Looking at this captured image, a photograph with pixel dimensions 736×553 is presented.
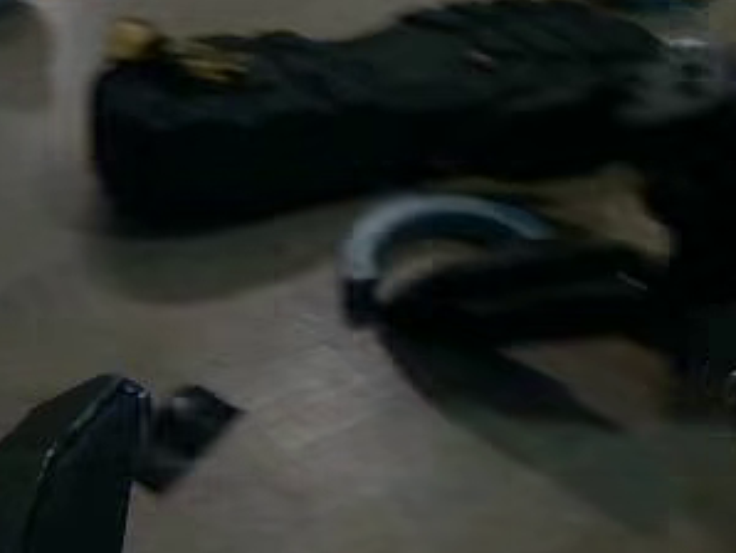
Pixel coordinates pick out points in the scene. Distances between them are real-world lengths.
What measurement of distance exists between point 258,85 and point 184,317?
0.281 feet

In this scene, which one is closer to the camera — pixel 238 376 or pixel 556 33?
pixel 238 376

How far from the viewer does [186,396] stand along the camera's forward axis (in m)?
0.244

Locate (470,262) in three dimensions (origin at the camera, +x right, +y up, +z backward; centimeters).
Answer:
(2.7, 0.4, -26.8)

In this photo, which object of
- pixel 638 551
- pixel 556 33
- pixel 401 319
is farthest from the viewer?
pixel 556 33

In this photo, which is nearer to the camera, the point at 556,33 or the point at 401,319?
the point at 401,319

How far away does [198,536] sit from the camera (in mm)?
208

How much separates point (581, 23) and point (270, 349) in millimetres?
204

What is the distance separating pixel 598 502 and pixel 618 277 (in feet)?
0.206

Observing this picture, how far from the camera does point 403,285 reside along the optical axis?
27.4 centimetres

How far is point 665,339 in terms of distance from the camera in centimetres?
26.7

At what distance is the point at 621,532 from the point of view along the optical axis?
0.215 meters

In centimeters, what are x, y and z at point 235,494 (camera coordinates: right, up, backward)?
(-2.8, -4.7, -21.8)

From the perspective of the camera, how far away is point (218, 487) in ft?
0.721

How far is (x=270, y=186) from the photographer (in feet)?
1.013

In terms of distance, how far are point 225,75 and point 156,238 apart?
56 millimetres

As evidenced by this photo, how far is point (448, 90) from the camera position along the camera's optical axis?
1.067 ft

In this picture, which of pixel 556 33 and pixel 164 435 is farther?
pixel 556 33

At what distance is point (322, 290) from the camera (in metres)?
0.280

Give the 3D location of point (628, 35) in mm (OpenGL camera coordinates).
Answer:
(99, 91, -385)

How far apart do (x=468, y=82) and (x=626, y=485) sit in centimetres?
15.3

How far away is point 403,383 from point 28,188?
145 millimetres

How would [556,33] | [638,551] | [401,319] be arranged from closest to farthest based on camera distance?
[638,551] → [401,319] → [556,33]
